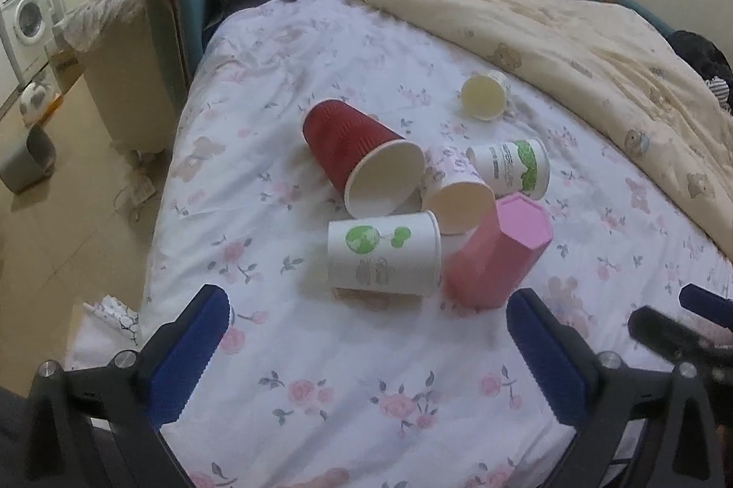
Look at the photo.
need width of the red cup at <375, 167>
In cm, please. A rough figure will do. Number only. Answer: 7
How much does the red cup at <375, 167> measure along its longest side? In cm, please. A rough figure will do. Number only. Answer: 13
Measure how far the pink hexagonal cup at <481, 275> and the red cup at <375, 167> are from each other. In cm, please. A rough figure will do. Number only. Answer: 13
